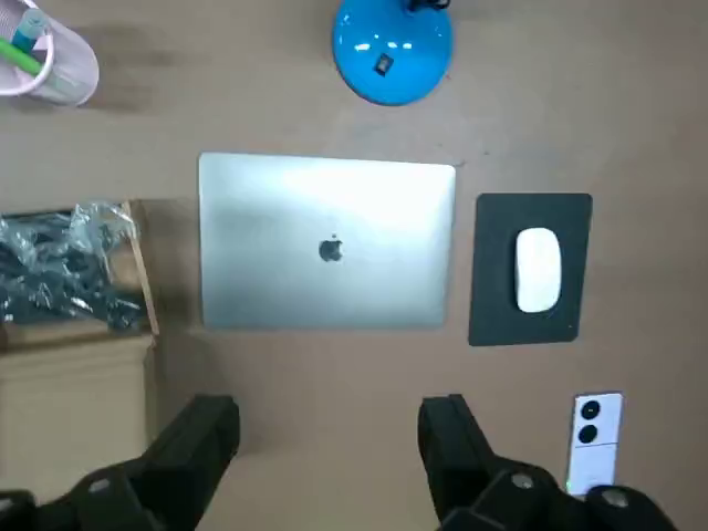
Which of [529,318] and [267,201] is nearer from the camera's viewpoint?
[267,201]

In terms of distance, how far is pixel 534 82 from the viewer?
0.525m

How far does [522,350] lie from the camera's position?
597mm

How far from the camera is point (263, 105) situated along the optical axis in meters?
0.488

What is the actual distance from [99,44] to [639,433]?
34.98 inches

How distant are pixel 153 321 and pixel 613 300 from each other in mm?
605

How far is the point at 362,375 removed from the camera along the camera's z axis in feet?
1.876

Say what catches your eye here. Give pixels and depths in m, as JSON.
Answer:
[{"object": "laptop", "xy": [326, 243], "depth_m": 0.525}, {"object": "lamp", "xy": [393, 44], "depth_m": 0.489}, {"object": "mouse", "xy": [537, 269], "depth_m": 0.549}, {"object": "small dark button", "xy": [383, 65], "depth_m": 0.464}]

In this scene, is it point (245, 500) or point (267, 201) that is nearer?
point (267, 201)

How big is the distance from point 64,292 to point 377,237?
0.361 metres

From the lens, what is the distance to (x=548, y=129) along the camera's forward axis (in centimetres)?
53.9

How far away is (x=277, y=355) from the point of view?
550 mm

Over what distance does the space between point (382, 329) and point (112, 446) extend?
333 mm

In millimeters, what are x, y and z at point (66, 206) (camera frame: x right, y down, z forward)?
(-330, -72, 482)

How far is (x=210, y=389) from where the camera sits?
21.55 inches

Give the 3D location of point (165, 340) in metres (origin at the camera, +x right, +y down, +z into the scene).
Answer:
(-0.238, 0.087, 0.527)

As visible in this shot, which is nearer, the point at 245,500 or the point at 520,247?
the point at 520,247

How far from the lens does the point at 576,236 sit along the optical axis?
0.573m
